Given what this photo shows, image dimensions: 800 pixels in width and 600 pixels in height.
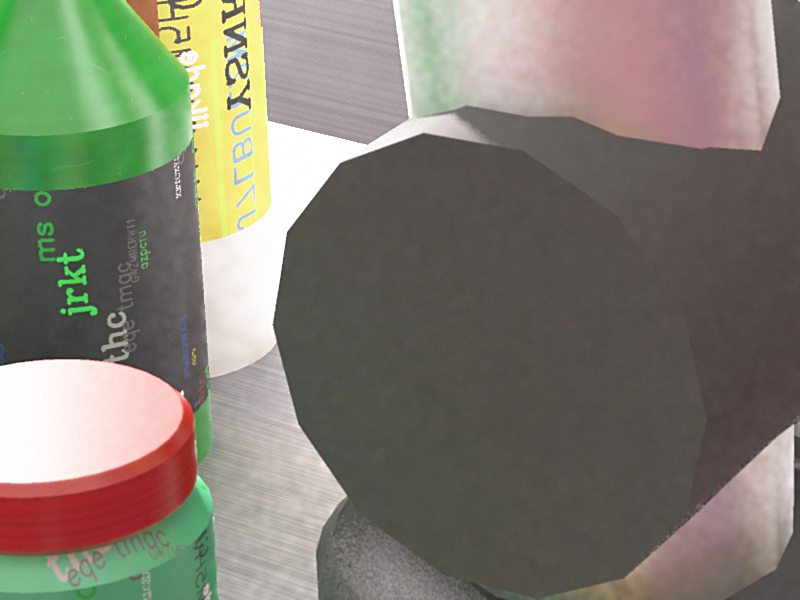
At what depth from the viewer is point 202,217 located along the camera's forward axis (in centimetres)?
92.4

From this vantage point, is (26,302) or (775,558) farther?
(26,302)

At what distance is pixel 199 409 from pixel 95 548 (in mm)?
266

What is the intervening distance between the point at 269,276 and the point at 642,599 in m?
0.237

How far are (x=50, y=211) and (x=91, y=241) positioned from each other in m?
0.013

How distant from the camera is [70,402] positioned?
0.648 m

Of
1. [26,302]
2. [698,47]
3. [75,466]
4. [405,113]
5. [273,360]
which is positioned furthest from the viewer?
[405,113]

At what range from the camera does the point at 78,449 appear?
0.630 m

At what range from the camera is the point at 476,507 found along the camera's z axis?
0.726m

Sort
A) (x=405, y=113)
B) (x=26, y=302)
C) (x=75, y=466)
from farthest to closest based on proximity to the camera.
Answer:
1. (x=405, y=113)
2. (x=26, y=302)
3. (x=75, y=466)

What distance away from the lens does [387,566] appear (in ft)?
2.523

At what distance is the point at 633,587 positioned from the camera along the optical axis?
74.2 centimetres

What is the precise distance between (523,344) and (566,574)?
5.2cm

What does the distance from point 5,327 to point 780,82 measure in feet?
0.732

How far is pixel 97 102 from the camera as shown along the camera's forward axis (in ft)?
2.760

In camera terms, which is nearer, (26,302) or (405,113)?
(26,302)

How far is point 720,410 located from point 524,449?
0.148ft

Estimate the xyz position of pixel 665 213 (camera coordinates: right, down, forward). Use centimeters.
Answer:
(5.3, -1.7, 69.0)

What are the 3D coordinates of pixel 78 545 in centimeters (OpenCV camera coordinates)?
(-5.8, 4.4, 62.3)

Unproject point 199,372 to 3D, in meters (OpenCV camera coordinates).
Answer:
(-0.051, 0.019, 0.889)

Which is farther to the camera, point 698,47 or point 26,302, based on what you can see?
point 26,302

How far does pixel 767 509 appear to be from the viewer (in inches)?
29.64

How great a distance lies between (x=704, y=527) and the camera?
74.1 centimetres
